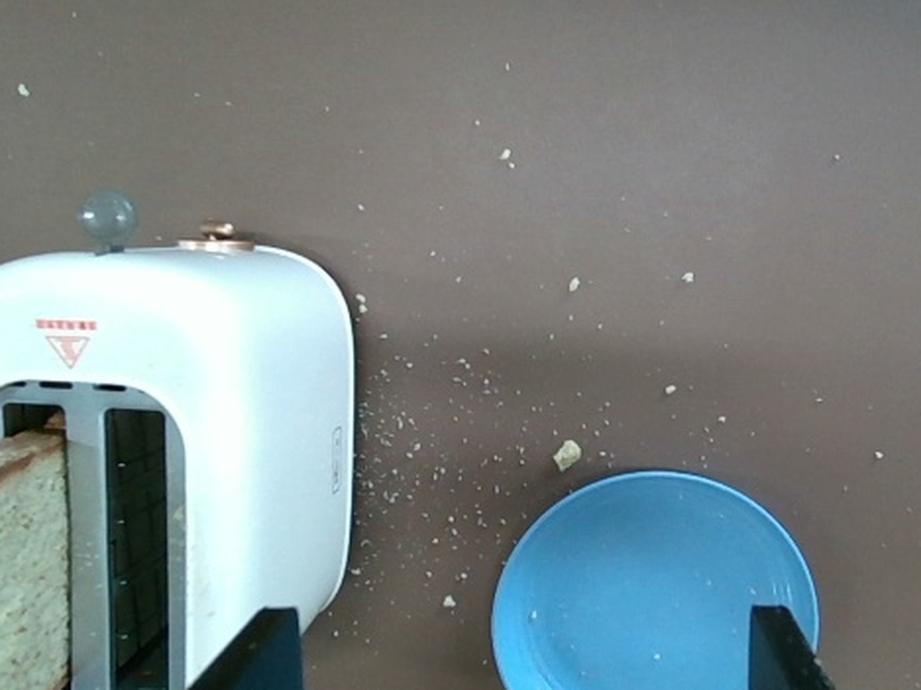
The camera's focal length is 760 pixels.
- Q: fingertip offset to the toaster in gripper frame (m)? Round it.
- left by 0.14 metres, then up by 0.04 metres, then forward by 0.14 metres
- my fingertips and the blue plate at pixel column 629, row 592, less than 0.6 metres apart?
- yes
- Suppose you drive the end effector forward by 0.2 metres. Would you still come up short of the bread slice at pixel column 4, row 494?
- no
- is the gripper right of the bread slice at pixel column 4, row 494
- yes
